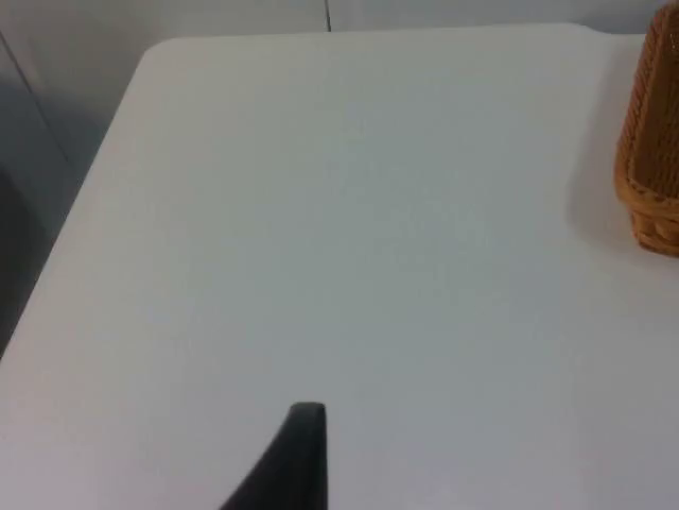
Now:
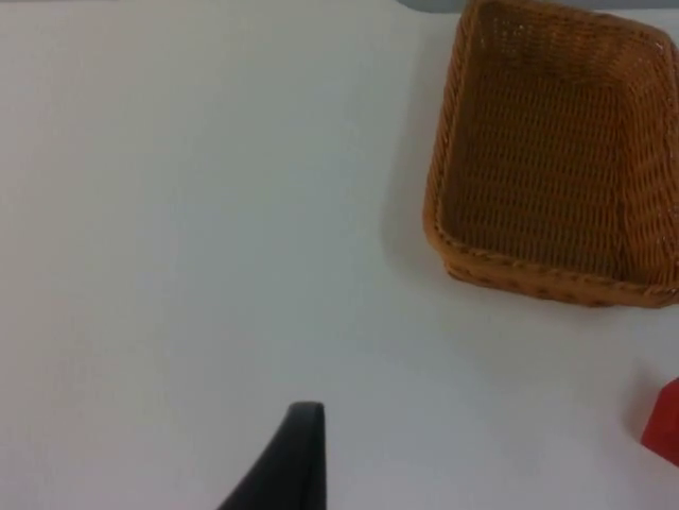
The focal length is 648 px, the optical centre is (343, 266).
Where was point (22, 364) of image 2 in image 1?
[237, 290]
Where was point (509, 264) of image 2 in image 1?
out of view
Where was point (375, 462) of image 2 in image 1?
[558, 401]
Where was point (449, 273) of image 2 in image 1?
[640, 243]
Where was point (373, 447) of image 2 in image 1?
[557, 388]
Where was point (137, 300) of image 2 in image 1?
[335, 249]
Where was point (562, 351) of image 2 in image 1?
out of view
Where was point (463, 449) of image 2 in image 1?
[656, 401]
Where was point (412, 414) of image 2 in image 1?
[599, 364]
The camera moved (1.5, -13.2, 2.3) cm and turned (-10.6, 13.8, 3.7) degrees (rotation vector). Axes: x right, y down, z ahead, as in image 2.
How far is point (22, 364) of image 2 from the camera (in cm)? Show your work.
Same point in image 1: (237, 290)
Lens distortion: small
Corrected for the turn = (237, 290) rotated by (10.6, -13.8, -3.7) degrees = (62, 179)
Parallax in y = 179 - 364 = -185 px
Pixels from centre = 179 - 266 = -87 px
Depth = (focal length * move down - pixels from centre * move ahead) / parallax = (648 * (-13.2) - (-87) * 2.3) / (-185) = (-8553.6 - (-200.1)) / (-185) = -8353.5 / (-185) = 45.2 cm
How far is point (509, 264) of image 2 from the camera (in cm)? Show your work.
Same point in image 1: out of view, so can't triangulate
Depth by eye ~ 44.9 cm
